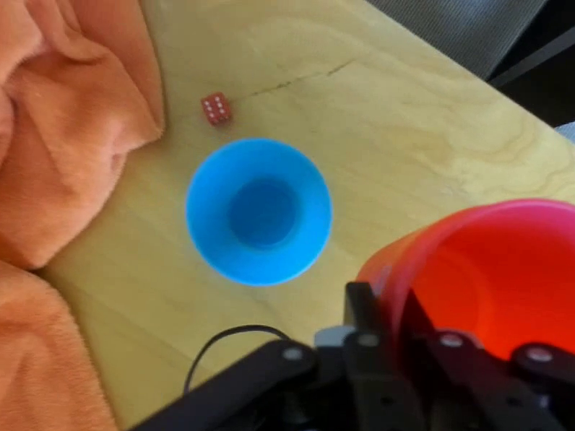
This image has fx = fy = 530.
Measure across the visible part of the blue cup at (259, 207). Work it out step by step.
Actual span ≈ 7.8 cm
Endpoints: (259, 138), (259, 285)
Span in the image = 285 − 138 = 147 px
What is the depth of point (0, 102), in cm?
31.4
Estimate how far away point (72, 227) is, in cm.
34.2
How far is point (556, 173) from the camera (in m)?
0.355
